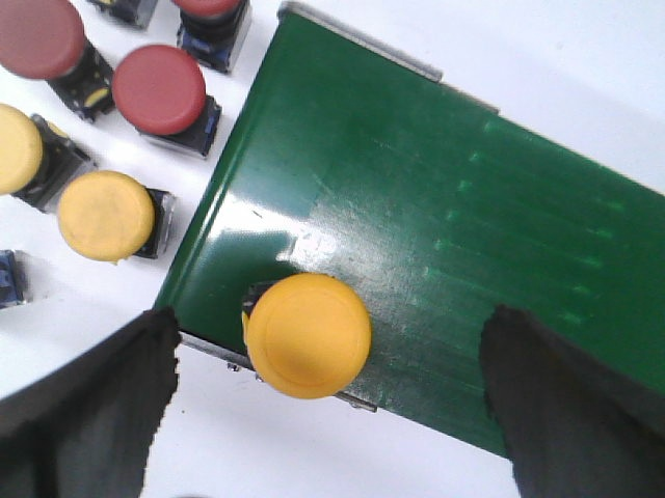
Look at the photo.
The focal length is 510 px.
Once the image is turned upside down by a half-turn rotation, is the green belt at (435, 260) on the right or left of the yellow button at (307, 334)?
left

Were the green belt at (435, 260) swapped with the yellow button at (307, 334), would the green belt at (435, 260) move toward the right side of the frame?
no

